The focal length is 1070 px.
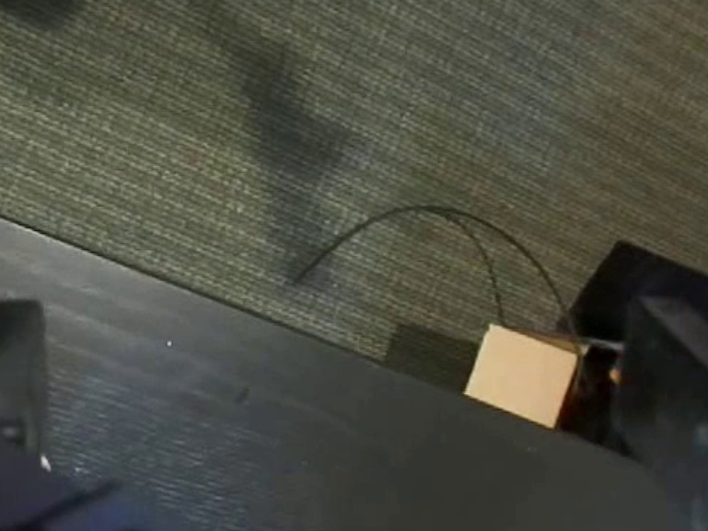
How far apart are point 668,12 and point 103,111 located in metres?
0.78

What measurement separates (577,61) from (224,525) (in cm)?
107.5

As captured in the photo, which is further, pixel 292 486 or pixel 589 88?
pixel 589 88

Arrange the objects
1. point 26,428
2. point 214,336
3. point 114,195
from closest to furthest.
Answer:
point 26,428, point 214,336, point 114,195

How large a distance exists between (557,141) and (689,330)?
1.35m

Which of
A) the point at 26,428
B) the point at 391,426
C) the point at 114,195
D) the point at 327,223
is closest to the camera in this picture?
the point at 26,428

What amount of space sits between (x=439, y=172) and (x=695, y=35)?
0.42 meters

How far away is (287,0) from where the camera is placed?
1279 mm

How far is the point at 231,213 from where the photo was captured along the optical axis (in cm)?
129.4

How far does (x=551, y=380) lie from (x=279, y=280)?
0.33 meters

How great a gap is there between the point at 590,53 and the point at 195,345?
42.66 inches

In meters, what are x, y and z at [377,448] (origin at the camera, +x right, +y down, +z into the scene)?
(0.010, 0.095, 0.572)

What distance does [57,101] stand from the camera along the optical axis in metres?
1.17

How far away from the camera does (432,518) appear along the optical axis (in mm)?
595

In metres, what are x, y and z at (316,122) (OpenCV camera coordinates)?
(-0.049, -0.175, 1.323)

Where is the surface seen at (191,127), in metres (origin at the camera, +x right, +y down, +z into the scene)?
(-0.193, -0.164, 1.251)

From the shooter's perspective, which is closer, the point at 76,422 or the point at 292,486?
the point at 76,422

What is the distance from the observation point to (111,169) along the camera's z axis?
3.991 ft

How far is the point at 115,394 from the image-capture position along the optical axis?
1.637 feet

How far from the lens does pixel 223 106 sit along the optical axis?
1266 mm

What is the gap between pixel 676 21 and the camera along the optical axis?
1532mm

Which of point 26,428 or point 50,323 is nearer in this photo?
point 26,428

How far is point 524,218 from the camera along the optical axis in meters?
1.48
